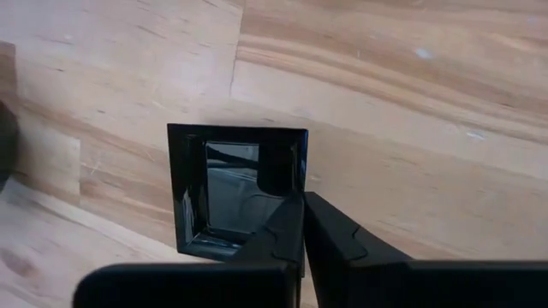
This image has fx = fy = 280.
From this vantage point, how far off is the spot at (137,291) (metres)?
0.03 metres
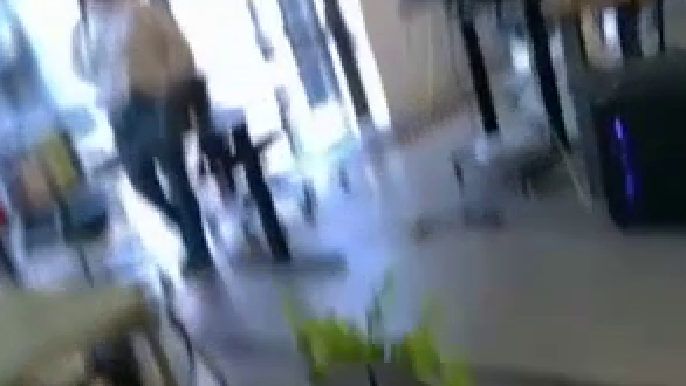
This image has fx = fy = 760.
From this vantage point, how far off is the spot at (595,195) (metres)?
3.35 metres
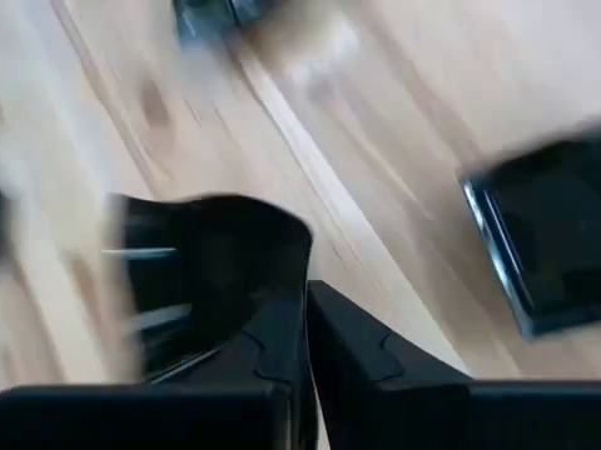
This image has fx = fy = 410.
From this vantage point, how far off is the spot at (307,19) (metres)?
0.20 metres
